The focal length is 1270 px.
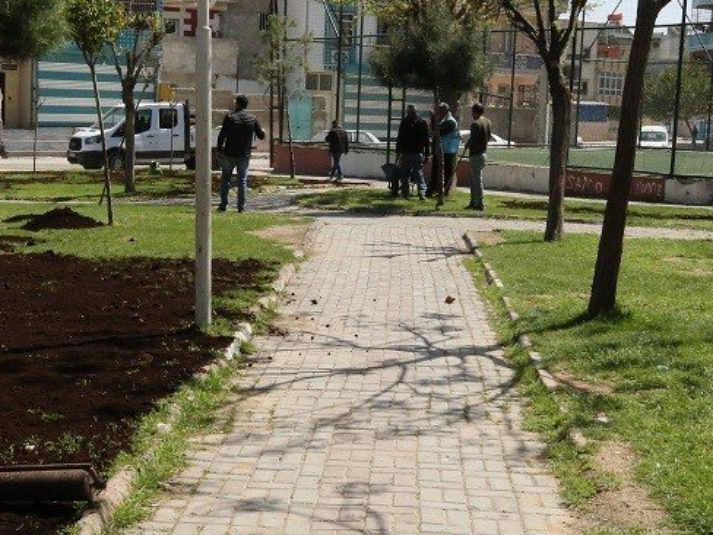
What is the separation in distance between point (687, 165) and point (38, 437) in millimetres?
29560

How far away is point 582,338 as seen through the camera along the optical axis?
999 centimetres

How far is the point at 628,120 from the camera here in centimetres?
1052

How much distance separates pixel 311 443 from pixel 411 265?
8.15 metres

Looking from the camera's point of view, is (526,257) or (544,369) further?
(526,257)

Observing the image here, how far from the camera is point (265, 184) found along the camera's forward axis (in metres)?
30.1

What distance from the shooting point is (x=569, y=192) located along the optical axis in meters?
30.7

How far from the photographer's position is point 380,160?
115 feet

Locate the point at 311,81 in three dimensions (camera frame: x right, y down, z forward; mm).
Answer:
(-1913, -7976, 54022)

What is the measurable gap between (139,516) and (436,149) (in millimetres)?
19008

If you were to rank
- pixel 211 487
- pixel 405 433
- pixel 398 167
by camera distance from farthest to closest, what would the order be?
pixel 398 167
pixel 405 433
pixel 211 487

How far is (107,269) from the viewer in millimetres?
13495

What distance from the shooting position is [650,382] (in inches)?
332

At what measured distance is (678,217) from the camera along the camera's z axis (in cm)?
2337

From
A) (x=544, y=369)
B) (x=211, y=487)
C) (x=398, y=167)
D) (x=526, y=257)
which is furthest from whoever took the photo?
(x=398, y=167)

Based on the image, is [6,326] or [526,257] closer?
[6,326]

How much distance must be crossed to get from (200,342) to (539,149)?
31.8 meters

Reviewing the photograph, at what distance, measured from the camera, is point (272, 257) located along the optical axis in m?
15.1

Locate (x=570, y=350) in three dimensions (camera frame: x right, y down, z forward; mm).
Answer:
(1606, 618, 9578)

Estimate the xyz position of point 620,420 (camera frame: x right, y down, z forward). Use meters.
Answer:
(1.54, 0.89, 7.49)

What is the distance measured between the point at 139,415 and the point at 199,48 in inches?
137

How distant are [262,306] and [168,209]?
35.2ft

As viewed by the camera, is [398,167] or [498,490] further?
[398,167]
